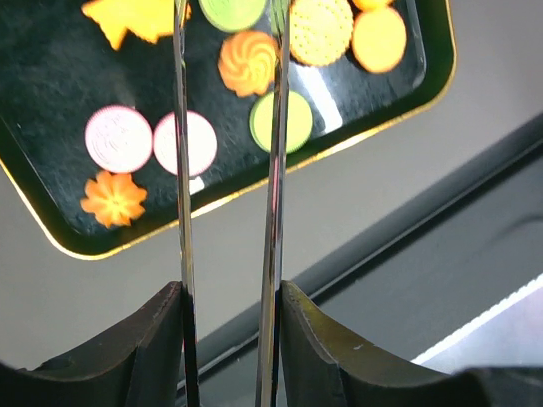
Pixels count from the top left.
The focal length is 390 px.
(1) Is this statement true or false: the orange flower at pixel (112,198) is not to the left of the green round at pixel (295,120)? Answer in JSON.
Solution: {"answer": "false"}
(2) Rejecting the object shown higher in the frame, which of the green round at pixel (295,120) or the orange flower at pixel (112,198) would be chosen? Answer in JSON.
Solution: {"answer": "the orange flower"}
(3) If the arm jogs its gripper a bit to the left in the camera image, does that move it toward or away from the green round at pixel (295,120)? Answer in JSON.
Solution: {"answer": "away from"}
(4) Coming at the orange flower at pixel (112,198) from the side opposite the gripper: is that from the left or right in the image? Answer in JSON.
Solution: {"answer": "left"}
